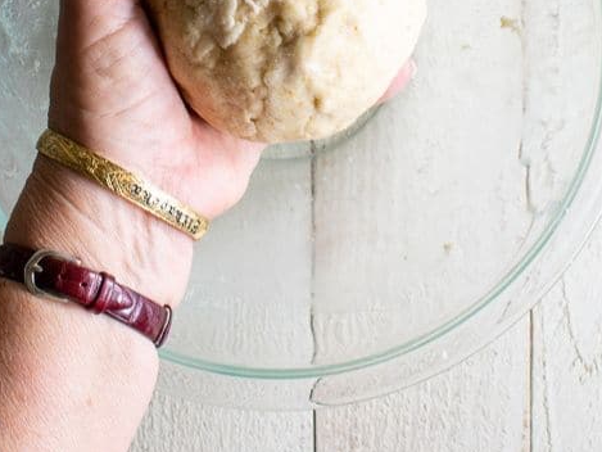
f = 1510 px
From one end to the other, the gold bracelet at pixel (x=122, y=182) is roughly 67 mm.
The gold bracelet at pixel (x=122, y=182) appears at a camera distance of 530 mm.
